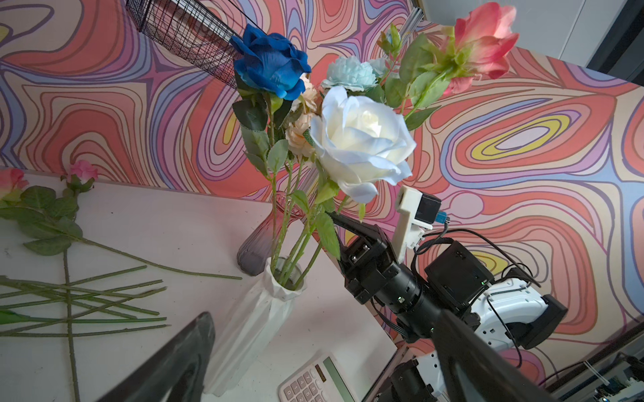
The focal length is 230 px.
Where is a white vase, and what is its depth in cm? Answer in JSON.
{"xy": [260, 313], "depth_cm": 31.8}
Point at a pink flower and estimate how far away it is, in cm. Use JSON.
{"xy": [84, 169], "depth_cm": 49.9}
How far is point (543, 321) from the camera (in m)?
0.385
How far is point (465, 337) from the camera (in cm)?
7.6
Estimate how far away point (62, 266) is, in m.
0.383
